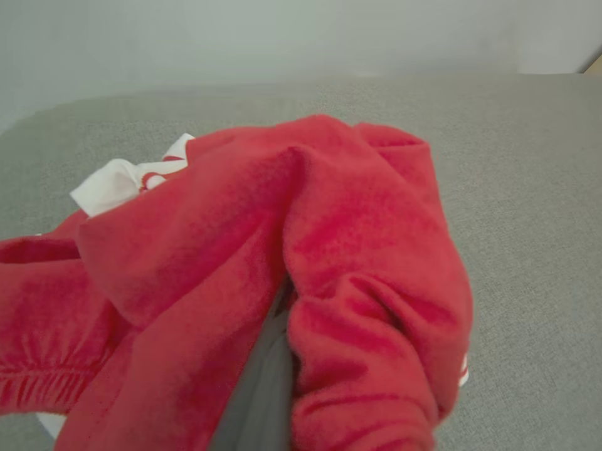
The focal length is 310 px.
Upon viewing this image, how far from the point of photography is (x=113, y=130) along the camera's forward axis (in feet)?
0.90

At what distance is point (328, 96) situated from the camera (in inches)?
12.80

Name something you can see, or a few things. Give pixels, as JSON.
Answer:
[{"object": "clothing", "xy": [354, 250]}]

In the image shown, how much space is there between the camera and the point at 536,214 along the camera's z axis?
26.4 centimetres

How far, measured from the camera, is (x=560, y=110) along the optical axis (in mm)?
368

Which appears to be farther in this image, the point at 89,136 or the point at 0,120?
the point at 0,120

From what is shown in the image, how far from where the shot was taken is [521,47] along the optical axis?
0.62 meters

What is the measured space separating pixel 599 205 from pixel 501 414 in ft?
0.79

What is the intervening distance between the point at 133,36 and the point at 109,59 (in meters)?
0.05

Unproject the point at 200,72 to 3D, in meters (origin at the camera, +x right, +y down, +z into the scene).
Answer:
(-0.159, -0.241, 0.506)

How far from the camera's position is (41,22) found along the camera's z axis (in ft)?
1.29

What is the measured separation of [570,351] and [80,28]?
24.91 inches

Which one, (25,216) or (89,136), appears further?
(89,136)

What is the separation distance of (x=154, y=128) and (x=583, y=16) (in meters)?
0.84

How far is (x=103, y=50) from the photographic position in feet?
1.45

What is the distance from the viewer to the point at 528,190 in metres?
0.28

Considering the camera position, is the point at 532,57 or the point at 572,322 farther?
the point at 532,57

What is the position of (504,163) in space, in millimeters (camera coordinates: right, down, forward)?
(197, -60, 291)
